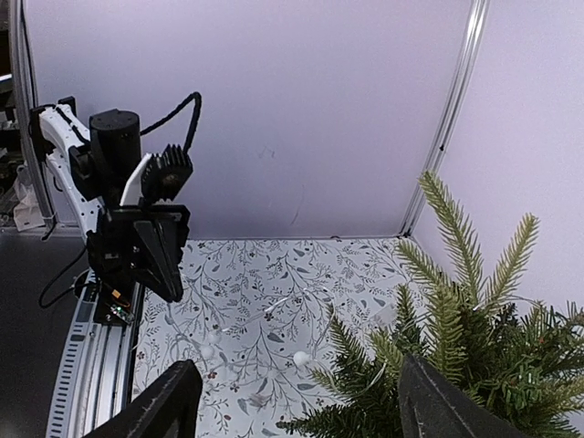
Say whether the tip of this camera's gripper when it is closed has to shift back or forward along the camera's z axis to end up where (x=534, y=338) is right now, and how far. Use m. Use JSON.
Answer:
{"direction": "forward", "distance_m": 0.054}

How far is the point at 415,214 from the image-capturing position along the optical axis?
0.884m

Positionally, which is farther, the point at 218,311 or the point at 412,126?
the point at 412,126

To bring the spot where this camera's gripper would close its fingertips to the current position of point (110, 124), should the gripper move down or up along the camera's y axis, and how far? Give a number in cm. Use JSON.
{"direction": "up", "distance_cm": 15.2}

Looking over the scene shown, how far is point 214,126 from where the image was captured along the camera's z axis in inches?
25.41

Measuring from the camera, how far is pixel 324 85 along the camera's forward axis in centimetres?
63.6

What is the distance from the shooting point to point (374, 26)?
0.570 metres

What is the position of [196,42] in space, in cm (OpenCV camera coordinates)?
(-19.2, -34.6, 53.1)

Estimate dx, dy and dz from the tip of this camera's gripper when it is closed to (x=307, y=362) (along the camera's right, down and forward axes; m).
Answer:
(0.024, 0.201, 0.408)

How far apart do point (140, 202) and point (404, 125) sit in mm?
656

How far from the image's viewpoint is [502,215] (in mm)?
577

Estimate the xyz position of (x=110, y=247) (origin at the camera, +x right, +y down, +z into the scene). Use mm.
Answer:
(-186, 31, 279)

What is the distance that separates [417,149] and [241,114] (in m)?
0.466

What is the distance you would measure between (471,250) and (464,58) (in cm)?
67.4

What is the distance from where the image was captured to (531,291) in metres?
0.485

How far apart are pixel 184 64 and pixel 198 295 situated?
46.9cm

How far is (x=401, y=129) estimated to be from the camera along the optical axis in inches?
28.85

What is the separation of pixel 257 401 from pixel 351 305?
0.290m

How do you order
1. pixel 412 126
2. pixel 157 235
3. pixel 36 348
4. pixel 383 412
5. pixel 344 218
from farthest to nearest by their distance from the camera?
pixel 344 218
pixel 412 126
pixel 36 348
pixel 157 235
pixel 383 412

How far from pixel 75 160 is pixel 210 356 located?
0.378m

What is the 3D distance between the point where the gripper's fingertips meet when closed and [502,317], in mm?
166

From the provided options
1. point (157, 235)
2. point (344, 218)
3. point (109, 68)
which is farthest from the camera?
point (344, 218)

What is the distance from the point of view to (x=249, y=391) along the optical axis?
447 mm

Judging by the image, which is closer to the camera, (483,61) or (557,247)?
(557,247)

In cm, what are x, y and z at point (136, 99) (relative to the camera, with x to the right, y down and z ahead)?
(-33.2, -25.0, 56.9)

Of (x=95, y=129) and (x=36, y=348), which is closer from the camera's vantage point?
(x=95, y=129)

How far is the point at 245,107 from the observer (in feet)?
2.083
